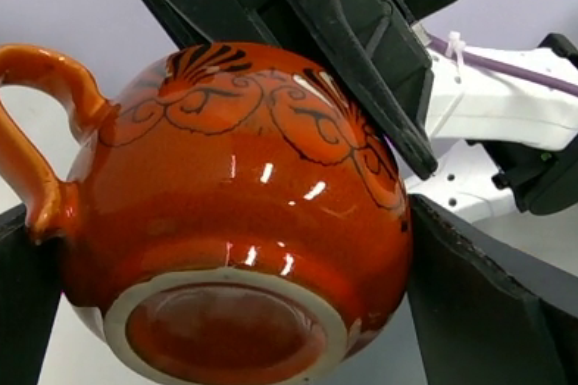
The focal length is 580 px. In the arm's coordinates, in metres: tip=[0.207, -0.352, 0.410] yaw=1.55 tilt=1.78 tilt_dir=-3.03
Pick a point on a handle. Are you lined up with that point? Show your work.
Handle: at (9, 122)
Spot straight below the gripper: (235, 202)
Error right in the picture ≈ -0.057 m
Error up in the picture ≈ -0.011 m, ignoring height (the point only appears above the landing spot because of the viewpoint)
Picture right, in the arm's axes = (cos(yaw), sin(yaw)) = (cos(1.55), sin(1.55)) = (0.021, 1.000)
Picture up, in the arm's axes = (-sin(yaw), cos(yaw)) = (-1.000, 0.021)
Move = error right × picture right + error up × picture up = -0.057 × (0.021, 1.000) + (-0.011) × (-1.000, 0.021) = (0.010, -0.057) m
Goal = tip + move = (0.207, -0.352) + (0.010, -0.057) = (0.217, -0.409) m
Length of the move = √(0.010² + (-0.057)²) = 0.058 m
Lined up (within 0.02 m)? 0.058 ≥ 0.02, so no
